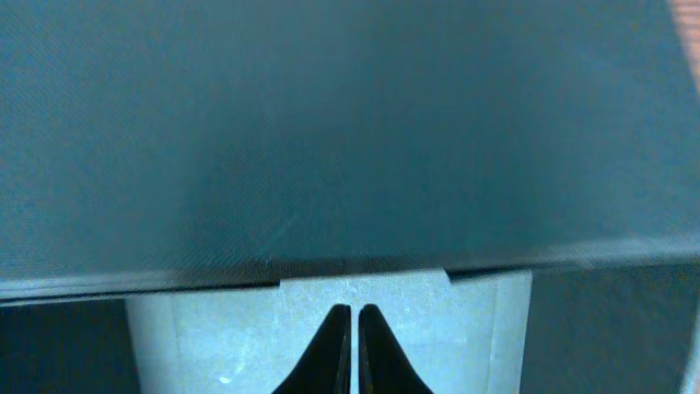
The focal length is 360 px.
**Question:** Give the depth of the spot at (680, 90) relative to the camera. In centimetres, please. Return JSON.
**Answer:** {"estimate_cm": 10.6}

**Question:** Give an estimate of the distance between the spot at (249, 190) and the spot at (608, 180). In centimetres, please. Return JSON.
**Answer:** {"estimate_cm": 9.6}

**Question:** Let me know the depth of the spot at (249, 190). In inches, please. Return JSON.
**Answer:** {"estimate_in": 3.3}

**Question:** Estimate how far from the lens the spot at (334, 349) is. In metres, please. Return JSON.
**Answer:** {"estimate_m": 0.068}

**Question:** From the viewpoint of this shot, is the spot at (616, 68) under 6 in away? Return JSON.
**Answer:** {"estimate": true}

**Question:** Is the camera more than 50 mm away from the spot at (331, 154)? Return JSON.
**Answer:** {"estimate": true}

